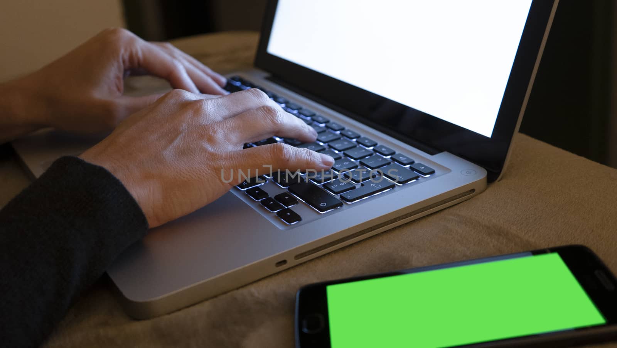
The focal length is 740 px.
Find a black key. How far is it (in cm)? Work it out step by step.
Pixel: (315, 196)
Endpoints: (290, 186), (342, 206)
Apparent span = √((342 - 290)² + (206 - 186)²) = 56 px
Actual span ≈ 3.2 cm
Distance = focal length × actual span / apparent span = 740 × 3.2 / 56 = 42.3 cm
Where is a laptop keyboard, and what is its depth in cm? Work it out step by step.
Pixel: (345, 172)
Endpoints: (245, 146), (430, 176)
Apparent span = √((430 - 245)² + (176 - 146)²) = 187 px
Actual span ≈ 11.5 cm
Distance = focal length × actual span / apparent span = 740 × 11.5 / 187 = 45.5 cm
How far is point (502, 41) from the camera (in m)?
0.443
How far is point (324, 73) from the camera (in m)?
0.580
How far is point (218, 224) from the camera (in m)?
0.411
